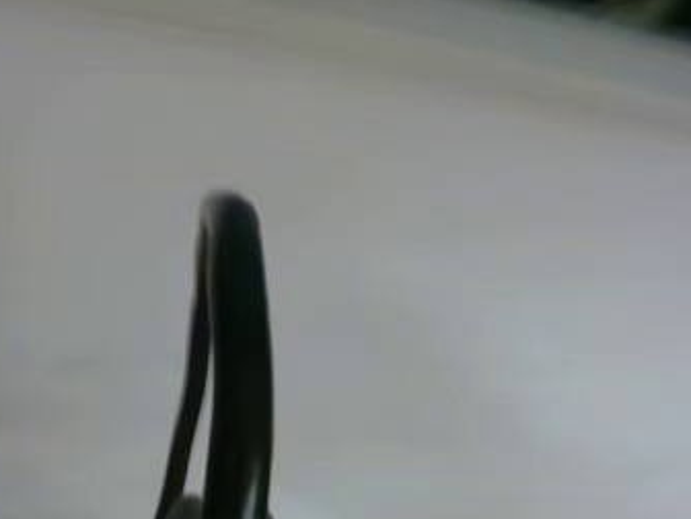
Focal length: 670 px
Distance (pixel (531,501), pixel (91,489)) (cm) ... 35
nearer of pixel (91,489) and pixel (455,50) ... pixel (455,50)
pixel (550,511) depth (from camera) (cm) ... 58
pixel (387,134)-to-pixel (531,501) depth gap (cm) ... 24
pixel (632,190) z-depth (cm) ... 38
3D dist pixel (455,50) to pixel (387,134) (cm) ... 5
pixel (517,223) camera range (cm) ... 38
